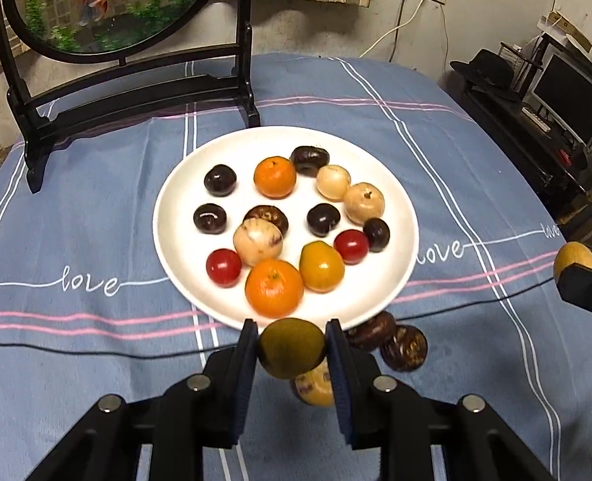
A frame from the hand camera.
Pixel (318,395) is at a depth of 7 inches.
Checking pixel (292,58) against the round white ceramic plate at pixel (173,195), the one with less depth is the round white ceramic plate at pixel (173,195).
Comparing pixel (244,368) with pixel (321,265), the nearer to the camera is pixel (244,368).
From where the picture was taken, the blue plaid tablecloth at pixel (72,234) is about 10 inches away.
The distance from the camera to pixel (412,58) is 41 inches.
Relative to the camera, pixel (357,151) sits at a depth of 13 inches.
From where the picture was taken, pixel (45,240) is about 10 inches away.
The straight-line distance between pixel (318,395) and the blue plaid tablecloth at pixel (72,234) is 12 inches.
